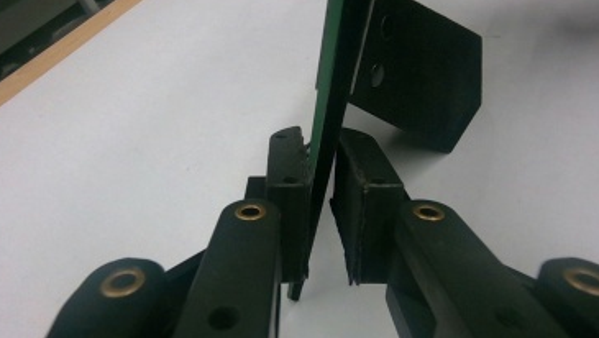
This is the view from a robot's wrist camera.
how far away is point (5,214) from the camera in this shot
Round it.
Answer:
9 inches.
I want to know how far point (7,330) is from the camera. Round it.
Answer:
About 7 inches.
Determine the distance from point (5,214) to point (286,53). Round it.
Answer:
9 inches or so.
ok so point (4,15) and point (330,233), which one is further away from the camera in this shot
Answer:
The farther one is point (4,15).
